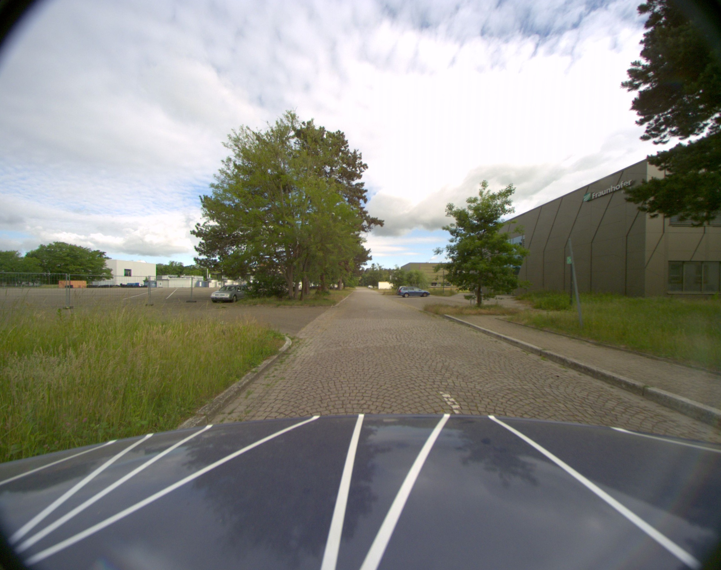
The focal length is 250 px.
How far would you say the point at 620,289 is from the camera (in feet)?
61.8

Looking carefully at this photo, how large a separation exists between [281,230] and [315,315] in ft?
25.0

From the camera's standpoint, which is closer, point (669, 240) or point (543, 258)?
point (669, 240)

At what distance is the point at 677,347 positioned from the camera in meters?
5.28

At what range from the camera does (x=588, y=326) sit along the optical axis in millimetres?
7502

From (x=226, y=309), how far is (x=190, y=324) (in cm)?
1036

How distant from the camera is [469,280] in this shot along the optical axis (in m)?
13.8

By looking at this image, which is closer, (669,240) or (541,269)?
(669,240)

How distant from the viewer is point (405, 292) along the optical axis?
117 feet

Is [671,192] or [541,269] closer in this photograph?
[671,192]

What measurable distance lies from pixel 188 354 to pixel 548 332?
965cm

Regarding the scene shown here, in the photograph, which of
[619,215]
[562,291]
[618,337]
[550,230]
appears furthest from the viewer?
[550,230]

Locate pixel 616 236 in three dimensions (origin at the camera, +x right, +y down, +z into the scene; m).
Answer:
(19.12, -3.86, 19.03)

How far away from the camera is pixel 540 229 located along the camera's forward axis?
89.4ft

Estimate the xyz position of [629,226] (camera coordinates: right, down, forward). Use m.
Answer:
(19.18, -4.36, 18.13)

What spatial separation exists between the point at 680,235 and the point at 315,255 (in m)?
25.1

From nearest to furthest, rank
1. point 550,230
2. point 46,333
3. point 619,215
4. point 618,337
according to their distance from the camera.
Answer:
point 46,333
point 618,337
point 619,215
point 550,230

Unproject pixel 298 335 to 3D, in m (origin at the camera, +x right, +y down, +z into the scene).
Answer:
(-2.21, 1.67, 8.83)

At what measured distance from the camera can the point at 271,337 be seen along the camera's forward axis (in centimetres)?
733

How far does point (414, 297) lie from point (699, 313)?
24091 millimetres

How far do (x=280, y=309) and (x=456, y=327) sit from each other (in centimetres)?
1166

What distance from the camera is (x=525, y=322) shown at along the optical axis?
988cm

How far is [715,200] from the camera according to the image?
6950 mm
